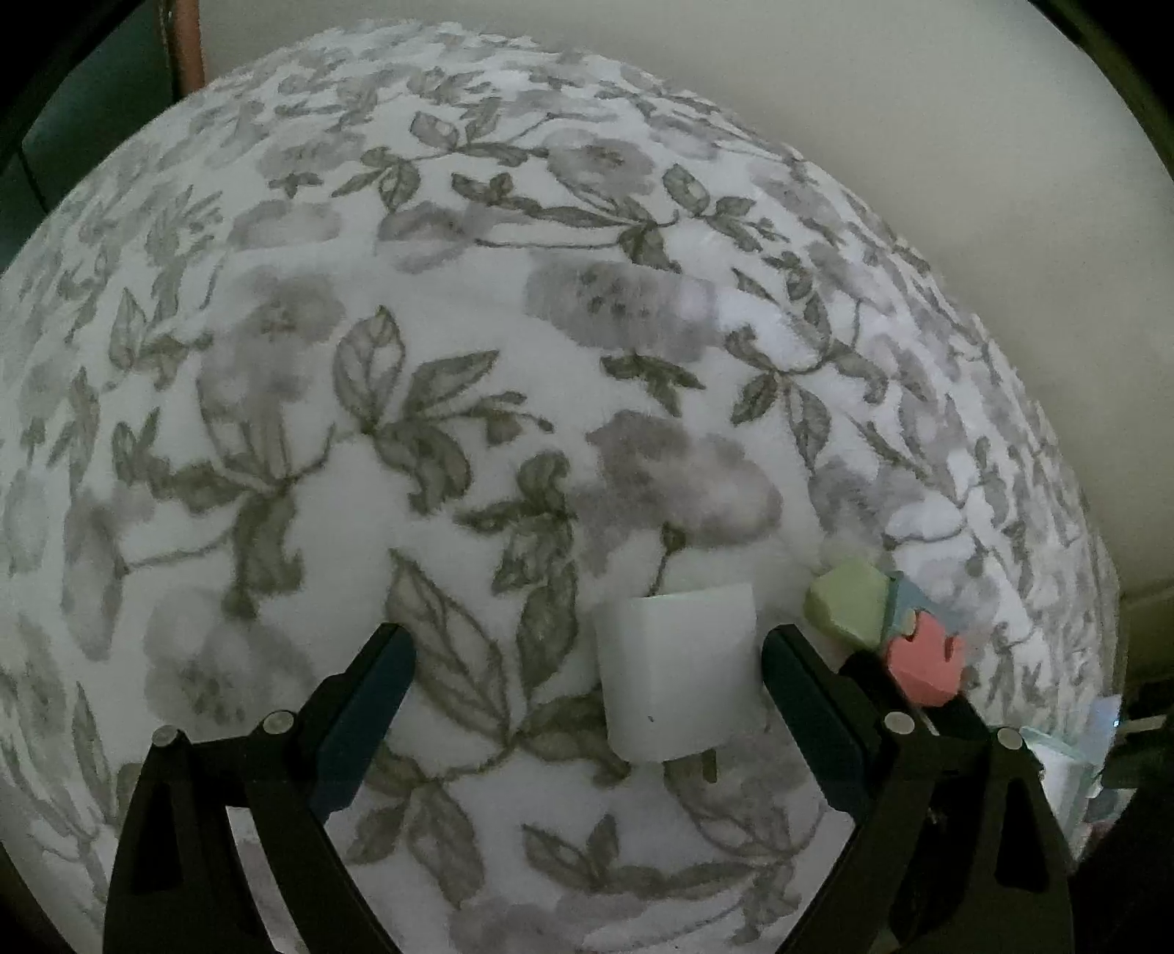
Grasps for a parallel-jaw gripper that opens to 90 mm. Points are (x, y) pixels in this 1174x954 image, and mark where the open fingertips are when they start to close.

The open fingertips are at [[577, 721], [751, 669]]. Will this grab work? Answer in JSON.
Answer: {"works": true}

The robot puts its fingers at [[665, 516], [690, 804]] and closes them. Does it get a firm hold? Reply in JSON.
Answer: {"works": true}

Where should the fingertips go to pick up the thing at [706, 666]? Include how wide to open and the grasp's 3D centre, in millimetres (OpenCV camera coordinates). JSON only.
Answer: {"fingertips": [[655, 569], [682, 762]], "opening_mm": 58, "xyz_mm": [24, 46, 120]}

